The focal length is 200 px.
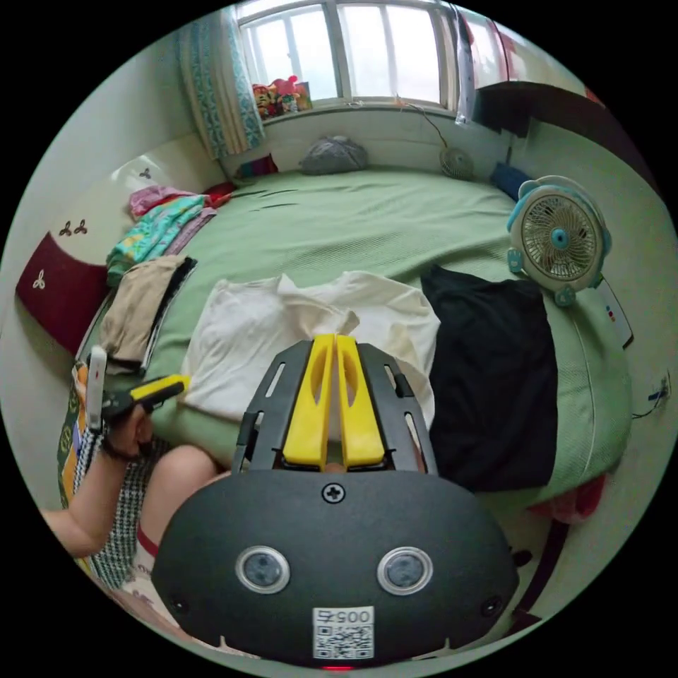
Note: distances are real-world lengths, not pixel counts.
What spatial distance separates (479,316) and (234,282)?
1.740 ft

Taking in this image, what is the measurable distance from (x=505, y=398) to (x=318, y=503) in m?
0.315

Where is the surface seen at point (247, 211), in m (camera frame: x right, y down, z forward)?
(-0.421, -0.593, 0.717)

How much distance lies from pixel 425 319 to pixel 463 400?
133 mm

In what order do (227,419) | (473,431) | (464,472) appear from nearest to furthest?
(464,472) < (473,431) < (227,419)

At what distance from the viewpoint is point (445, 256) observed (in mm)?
375

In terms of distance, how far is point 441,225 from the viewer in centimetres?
49.0

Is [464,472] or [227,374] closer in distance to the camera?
[464,472]

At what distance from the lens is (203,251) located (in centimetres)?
57.1

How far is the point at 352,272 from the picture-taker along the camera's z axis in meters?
0.357

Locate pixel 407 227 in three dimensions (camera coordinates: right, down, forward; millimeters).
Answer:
(189, -323, 480)

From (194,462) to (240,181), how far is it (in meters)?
1.621

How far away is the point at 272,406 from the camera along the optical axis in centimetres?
7.4

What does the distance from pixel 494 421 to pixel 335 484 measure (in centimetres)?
28.5

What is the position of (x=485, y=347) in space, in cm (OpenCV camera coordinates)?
(23.2, 0.7, 26.5)

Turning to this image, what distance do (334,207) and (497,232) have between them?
554mm

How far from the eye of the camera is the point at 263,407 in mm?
74

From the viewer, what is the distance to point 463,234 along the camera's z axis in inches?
17.97

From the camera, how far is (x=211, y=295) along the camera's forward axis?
410 millimetres

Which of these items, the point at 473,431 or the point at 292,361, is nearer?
the point at 292,361

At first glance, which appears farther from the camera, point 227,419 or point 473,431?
point 227,419

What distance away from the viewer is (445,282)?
32.9 cm

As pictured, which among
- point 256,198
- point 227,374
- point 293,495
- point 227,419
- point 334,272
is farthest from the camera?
point 256,198
